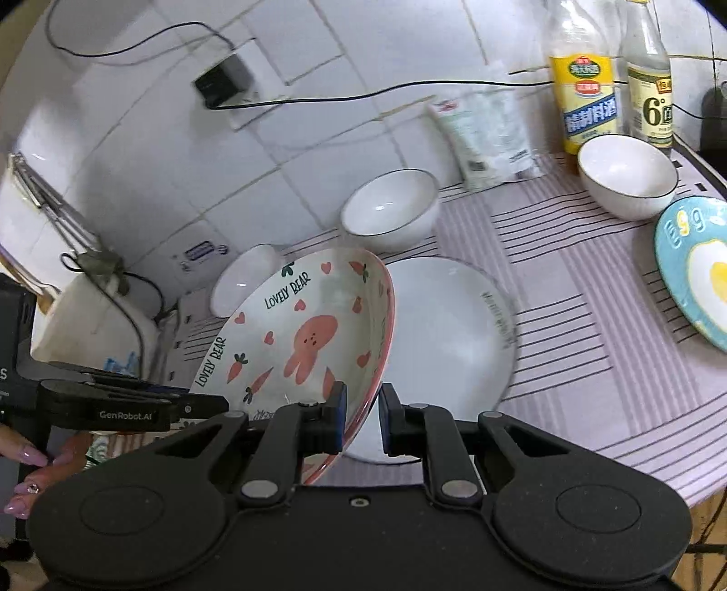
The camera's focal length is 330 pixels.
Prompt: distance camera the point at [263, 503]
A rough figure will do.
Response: 52 millimeters

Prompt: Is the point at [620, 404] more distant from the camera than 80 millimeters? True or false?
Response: true

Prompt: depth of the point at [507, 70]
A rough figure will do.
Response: 297 millimeters

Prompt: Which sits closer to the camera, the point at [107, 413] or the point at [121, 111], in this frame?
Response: the point at [107, 413]

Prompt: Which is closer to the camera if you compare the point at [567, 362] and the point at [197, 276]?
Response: the point at [567, 362]

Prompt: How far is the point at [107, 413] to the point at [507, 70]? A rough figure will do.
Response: 499 millimeters

